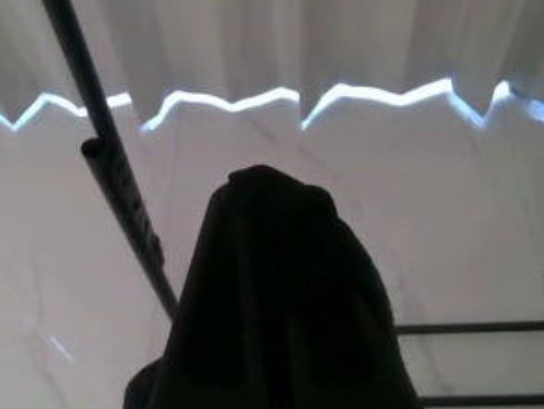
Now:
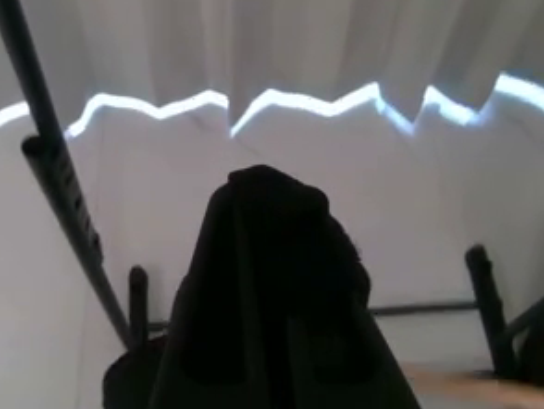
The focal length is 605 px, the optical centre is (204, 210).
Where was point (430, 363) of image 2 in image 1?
[503, 386]
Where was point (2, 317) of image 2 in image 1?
[77, 318]
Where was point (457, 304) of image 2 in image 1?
[536, 324]
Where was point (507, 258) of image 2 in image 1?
out of view
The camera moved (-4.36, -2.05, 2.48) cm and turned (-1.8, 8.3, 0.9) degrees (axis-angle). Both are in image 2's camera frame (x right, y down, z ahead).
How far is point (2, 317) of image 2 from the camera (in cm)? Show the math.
In image 1: (77, 318)
Lens distortion: small
With the camera's turn undone = (77, 318) rotated by (1.8, -8.3, -0.9) degrees = (-15, 305)
Disparity in x = -15 - 2 = -17 px
Pixels from centre = -15 - 204 = -219 px
Depth = (focal length * move right - pixels from centre * move ahead) / disparity = (605 * (-4.36) - (-219) * 2.48) / (-17) = (-2637.8 - (-543.12)) / (-17) = -2094.68 / (-17) = 123.2 cm
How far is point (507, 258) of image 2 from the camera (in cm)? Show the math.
In image 1: out of view, so can't triangulate
Depth ~ 129.1 cm
